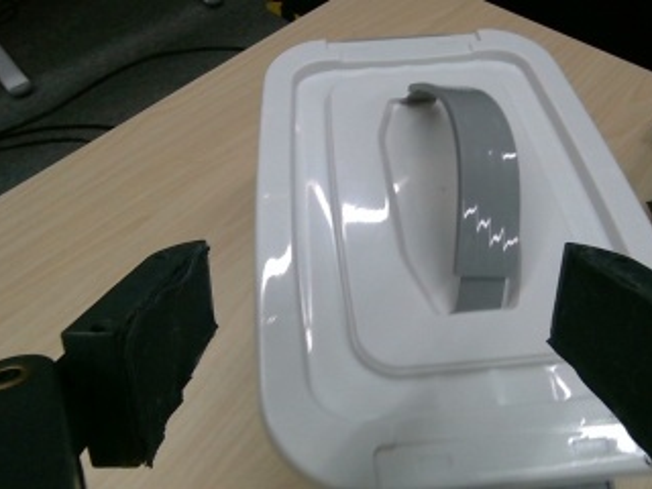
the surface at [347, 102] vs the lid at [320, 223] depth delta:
4.4 centimeters
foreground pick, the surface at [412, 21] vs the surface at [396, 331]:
the surface at [396, 331]
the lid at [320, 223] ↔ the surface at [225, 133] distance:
25.1 centimeters
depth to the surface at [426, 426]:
15.5 centimeters
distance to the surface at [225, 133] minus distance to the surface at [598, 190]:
21.6 centimeters
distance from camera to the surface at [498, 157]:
18.1 centimeters
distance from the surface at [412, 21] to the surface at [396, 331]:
44.3 centimeters
